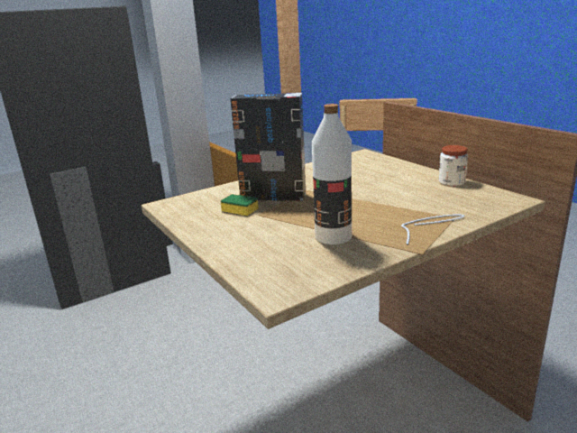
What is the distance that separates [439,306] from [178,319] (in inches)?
47.58

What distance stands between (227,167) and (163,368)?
107.4cm

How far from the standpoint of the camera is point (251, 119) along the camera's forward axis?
1.32 metres

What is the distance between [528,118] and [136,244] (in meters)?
2.80

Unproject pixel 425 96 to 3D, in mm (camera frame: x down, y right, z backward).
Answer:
(-1017, 1163, -4178)

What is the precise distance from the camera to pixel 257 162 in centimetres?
137.1

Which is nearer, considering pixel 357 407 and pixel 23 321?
pixel 357 407

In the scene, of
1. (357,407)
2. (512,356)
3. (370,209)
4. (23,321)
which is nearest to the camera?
(370,209)

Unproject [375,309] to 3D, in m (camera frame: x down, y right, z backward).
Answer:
(0.444, 0.414, -2.335)

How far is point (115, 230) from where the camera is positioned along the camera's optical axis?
2.51 meters

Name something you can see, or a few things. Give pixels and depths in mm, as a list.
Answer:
- bottle (332, 179): 1072 mm

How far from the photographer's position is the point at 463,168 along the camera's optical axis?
1.42 m

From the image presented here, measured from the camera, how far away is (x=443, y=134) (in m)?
1.66

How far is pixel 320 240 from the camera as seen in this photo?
45.09 inches

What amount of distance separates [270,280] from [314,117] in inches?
184.06

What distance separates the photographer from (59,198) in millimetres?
2305

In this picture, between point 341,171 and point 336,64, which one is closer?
point 341,171

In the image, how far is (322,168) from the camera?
1069mm
